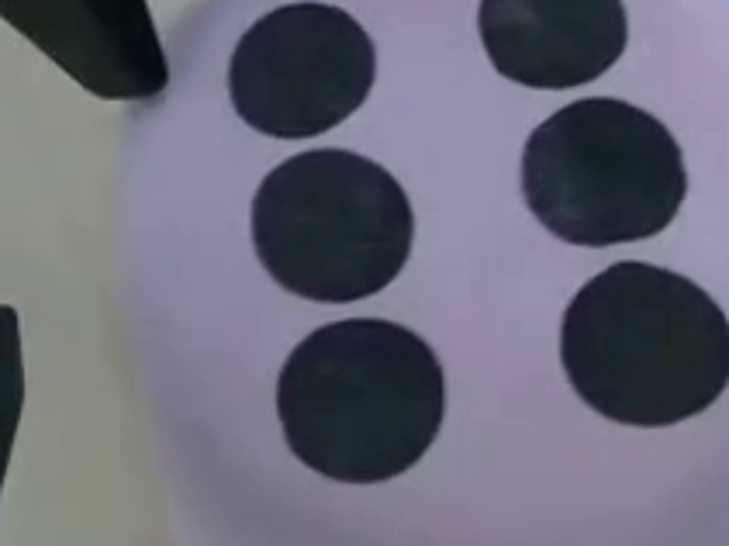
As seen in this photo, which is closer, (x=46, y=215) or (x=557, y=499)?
(x=557, y=499)

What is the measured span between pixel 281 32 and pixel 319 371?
39 mm

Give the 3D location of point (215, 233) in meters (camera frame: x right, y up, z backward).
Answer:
(-0.016, 0.005, -0.122)

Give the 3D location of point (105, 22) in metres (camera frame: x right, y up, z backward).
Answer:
(-0.028, 0.027, -0.118)

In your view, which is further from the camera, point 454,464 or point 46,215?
point 46,215

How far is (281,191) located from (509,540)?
43 millimetres

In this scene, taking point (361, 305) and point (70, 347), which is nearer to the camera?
point (361, 305)

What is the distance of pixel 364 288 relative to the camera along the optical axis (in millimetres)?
119

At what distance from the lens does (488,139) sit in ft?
0.397

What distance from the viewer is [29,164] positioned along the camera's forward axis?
21.5 cm

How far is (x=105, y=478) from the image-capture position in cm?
19.6

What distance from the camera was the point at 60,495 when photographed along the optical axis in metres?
0.196

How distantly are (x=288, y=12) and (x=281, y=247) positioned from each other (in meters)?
0.028

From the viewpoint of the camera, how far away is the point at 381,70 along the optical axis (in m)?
0.125

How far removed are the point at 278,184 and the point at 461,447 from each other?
0.112 feet

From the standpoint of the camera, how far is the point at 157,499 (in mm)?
194

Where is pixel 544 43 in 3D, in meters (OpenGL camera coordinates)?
(0.020, 0.026, -0.124)

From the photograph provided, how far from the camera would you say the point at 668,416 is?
11.3 cm

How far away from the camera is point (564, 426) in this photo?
0.114 metres

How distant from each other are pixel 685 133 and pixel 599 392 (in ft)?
0.097

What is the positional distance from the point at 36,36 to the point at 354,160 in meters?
0.038
